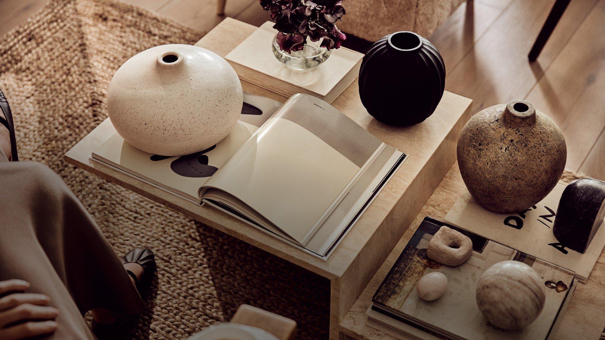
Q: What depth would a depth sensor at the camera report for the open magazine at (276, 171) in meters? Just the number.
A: 1.44
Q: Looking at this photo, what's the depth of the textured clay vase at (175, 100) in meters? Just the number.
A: 1.44
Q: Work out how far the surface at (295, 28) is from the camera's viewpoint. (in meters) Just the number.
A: 1.60
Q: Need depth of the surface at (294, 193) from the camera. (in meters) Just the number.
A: 1.42
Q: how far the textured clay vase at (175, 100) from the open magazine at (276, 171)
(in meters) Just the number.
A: 0.22
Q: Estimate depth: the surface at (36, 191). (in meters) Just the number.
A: 1.38
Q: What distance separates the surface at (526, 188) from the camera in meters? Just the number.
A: 1.46
